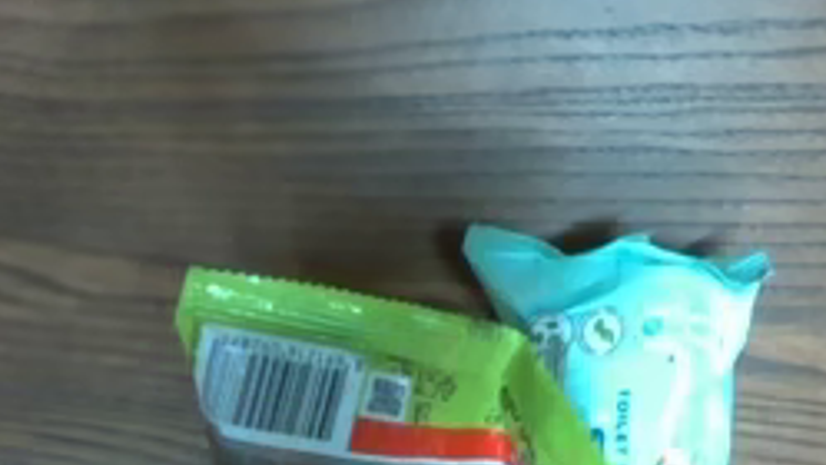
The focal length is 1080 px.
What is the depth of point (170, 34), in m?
0.302
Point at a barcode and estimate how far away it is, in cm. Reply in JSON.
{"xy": [280, 386], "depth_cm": 24.5}
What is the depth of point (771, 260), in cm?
33.3
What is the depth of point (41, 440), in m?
0.309
